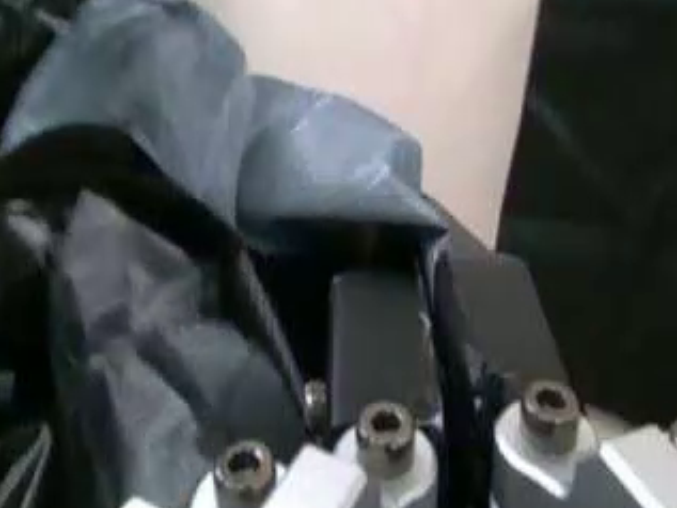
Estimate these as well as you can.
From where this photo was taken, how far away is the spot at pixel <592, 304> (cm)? 39.3 centimetres
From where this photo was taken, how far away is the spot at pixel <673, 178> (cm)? 33.7 centimetres
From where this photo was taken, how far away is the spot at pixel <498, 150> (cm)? 46.7 centimetres
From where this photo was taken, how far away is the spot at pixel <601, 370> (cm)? 40.5 centimetres
